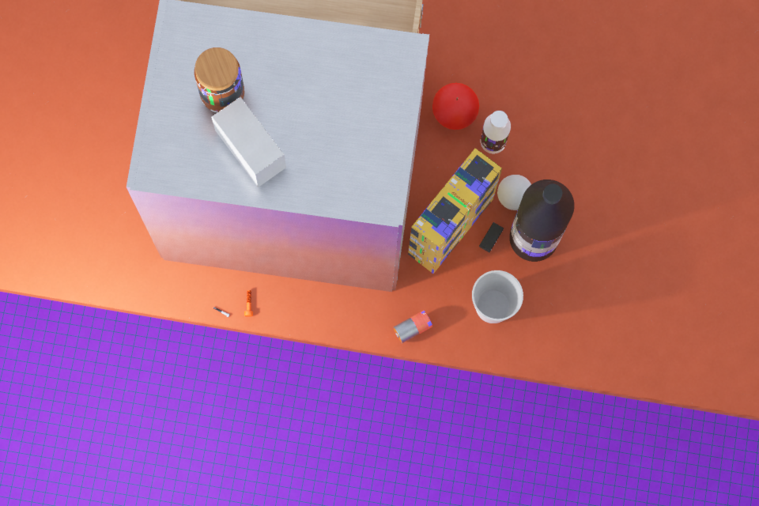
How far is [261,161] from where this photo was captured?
2.573 meters

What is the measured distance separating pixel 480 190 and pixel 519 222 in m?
0.090

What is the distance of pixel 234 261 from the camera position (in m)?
3.031

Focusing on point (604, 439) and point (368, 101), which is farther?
point (604, 439)

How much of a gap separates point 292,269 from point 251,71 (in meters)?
0.470

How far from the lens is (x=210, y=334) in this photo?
3717 millimetres

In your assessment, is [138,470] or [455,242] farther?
[138,470]

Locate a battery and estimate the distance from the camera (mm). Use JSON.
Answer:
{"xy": [413, 326], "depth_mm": 3050}

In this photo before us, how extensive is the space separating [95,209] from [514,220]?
2.446 feet

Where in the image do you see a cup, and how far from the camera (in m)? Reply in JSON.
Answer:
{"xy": [496, 296], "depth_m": 3.094}

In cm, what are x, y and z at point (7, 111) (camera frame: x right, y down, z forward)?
(-67.1, -25.6, 316.3)

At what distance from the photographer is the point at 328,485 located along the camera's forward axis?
3.648 meters

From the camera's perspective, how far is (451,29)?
3.208 meters

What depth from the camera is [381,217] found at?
8.632ft

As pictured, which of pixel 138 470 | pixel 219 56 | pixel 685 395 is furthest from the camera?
pixel 138 470

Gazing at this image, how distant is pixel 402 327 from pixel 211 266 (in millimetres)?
357

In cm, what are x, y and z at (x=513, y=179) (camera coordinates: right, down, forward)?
(23.6, -13.0, 308.6)

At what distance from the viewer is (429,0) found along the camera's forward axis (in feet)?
10.565

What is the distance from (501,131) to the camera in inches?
120.09
